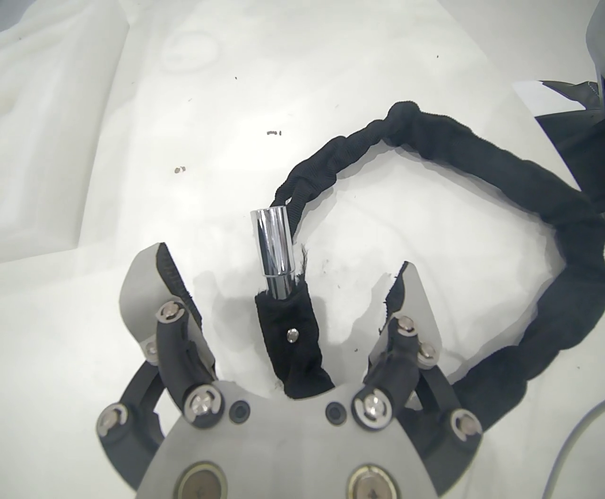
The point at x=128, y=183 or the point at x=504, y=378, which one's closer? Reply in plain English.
The point at x=504, y=378 is closer to the camera.
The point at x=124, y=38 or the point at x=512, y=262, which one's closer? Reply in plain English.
The point at x=512, y=262 is closer to the camera.
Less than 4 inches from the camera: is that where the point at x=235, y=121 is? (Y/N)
N
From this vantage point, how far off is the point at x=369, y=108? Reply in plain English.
I'd estimate 7.0 inches.
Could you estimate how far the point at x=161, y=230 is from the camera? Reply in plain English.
I'd say 6.4 inches.
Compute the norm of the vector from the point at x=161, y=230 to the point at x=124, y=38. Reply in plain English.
I'd say 10.6 inches.
